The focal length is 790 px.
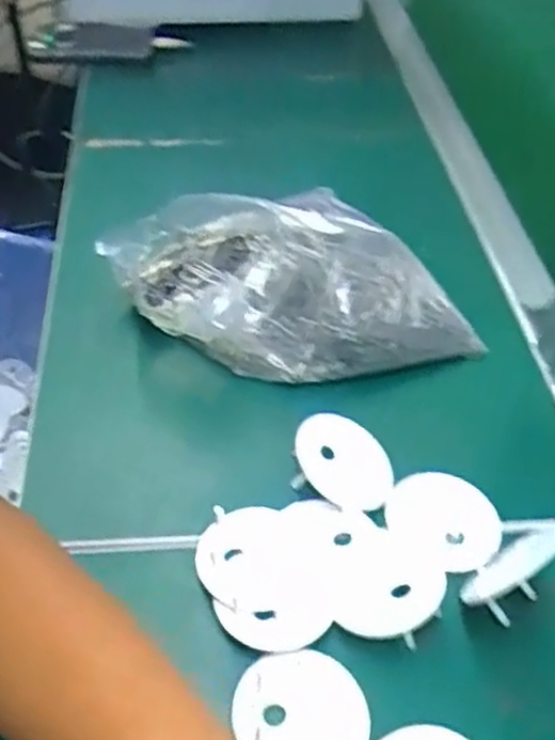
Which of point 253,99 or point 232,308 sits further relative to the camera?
point 253,99

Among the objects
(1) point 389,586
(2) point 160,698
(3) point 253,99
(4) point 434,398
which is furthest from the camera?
(3) point 253,99

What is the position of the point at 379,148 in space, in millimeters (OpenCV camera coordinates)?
(97, -210, 750)

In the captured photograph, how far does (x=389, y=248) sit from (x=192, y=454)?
0.670ft

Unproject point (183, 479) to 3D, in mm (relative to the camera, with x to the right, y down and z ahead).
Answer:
(-57, 65, 473)

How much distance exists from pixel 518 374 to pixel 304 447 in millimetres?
171

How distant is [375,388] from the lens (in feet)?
1.756

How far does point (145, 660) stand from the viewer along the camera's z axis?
0.311 metres

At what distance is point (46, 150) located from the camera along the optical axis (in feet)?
3.675

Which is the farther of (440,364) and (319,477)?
(440,364)

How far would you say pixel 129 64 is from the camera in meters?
0.886

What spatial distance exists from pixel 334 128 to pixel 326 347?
353 mm

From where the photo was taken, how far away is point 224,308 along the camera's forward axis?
49.4 cm

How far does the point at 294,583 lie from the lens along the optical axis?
424mm

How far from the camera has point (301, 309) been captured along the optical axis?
53.3 centimetres

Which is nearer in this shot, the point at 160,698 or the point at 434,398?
the point at 160,698

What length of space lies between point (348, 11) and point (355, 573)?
2.189ft

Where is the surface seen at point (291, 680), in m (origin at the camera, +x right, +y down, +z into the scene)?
(0.007, 0.152, 0.393)

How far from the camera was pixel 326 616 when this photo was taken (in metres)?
0.410

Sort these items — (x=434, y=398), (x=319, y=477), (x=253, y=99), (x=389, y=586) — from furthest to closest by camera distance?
1. (x=253, y=99)
2. (x=434, y=398)
3. (x=319, y=477)
4. (x=389, y=586)

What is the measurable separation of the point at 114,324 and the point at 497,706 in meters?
0.347

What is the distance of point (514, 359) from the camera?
55.7 cm

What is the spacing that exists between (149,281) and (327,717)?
1.024ft
